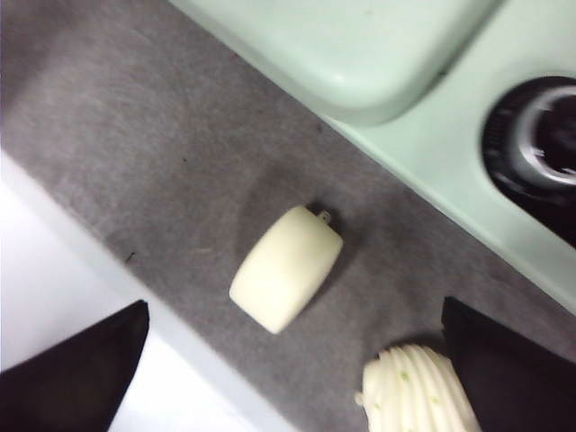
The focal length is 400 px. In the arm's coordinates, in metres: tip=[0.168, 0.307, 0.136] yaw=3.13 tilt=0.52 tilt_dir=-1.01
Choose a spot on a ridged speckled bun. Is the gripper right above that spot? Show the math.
Ridged speckled bun: pixel (416, 391)
Going straight down, the gripper lands at: (353, 279)
Gap right in the image ≈ 0.034 m
Gap up in the image ≈ -0.048 m
Image right, in the arm's axes = (cos(yaw), sin(yaw)) = (cos(3.13), sin(3.13)) = (-1.000, 0.012)
Image up, in the arm's axes = (-sin(yaw), cos(yaw)) = (-0.012, -1.000)
Move = gap right * image right + gap up * image up = 0.034 * (-1.000, 0.012) + (-0.048) * (-0.012, -1.000) = (-0.033, 0.048) m
New position = tip + move = (0.168, 0.307) + (-0.033, 0.048) = (0.135, 0.355) m
Distance to move = sqrt((-0.033)^2 + 0.048^2) = 0.058 m
Lined up (within 0.02 m)? 0.058 >= 0.02, so no
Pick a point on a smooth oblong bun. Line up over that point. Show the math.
Smooth oblong bun: pixel (285, 266)
Going straight down, the gripper lands at: (353, 279)
Gap right in the image ≈ -0.025 m
Gap up in the image ≈ 0.010 m
Image right, in the arm's axes = (cos(yaw), sin(yaw)) = (cos(3.13), sin(3.13)) = (-1.000, 0.012)
Image up, in the arm's axes = (-sin(yaw), cos(yaw)) = (-0.012, -1.000)
Move = gap right * image right + gap up * image up = -0.025 * (-1.000, 0.012) + 0.010 * (-0.012, -1.000) = (0.025, -0.010) m
New position = tip + move = (0.168, 0.307) + (0.025, -0.010) = (0.193, 0.297) m
Distance to move = sqrt(0.025^2 + (-0.010)^2) = 0.027 m
Lined up before the move (within 0.02 m)? 0.027 >= 0.02, so no
